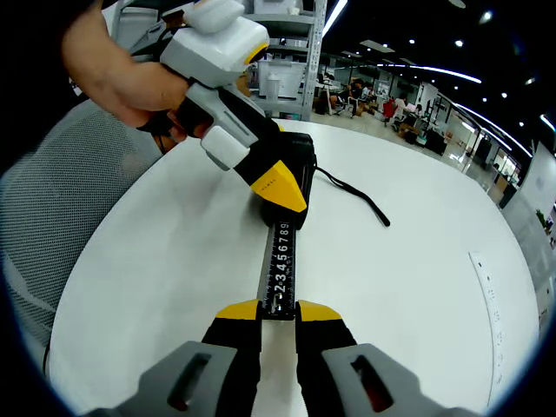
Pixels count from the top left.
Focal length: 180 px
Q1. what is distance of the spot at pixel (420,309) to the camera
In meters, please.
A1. 0.131 meters.

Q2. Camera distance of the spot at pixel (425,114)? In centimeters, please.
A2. 345.0 centimeters.

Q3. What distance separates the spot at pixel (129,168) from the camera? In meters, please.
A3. 0.242 meters.

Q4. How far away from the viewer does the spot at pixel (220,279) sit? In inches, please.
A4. 5.8 inches.

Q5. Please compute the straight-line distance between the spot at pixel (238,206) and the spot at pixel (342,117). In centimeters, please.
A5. 458.8 centimeters.

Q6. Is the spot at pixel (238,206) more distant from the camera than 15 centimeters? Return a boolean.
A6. True

